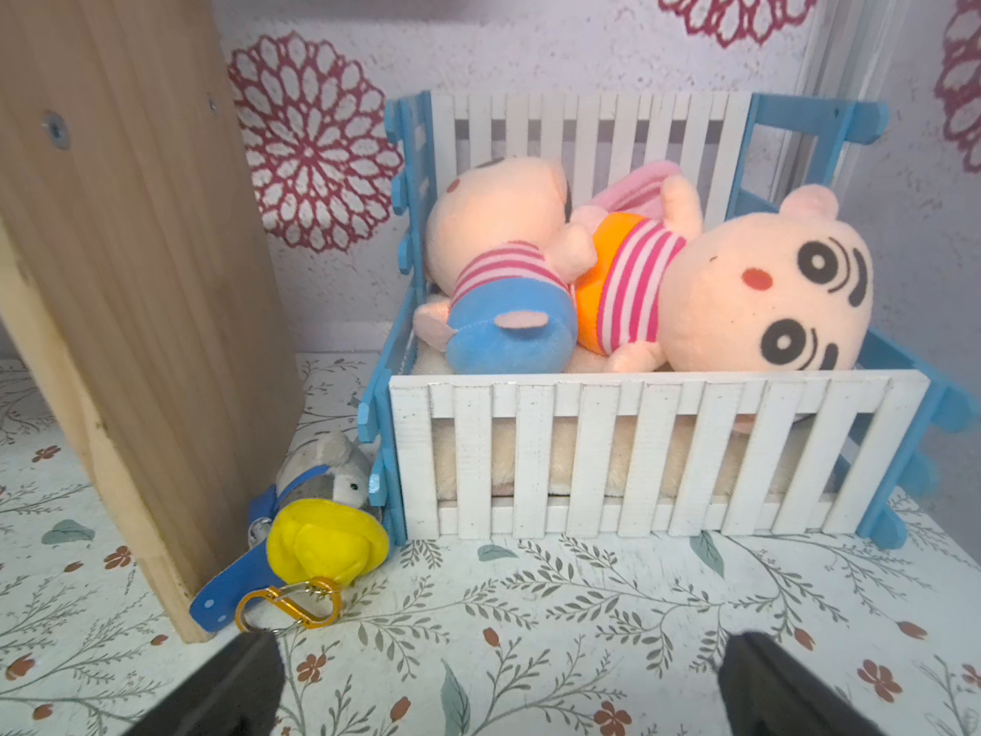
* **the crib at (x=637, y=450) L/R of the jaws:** right
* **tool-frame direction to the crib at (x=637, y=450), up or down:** down
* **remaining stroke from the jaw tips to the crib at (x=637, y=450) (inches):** 6
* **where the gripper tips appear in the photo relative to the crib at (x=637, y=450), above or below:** below
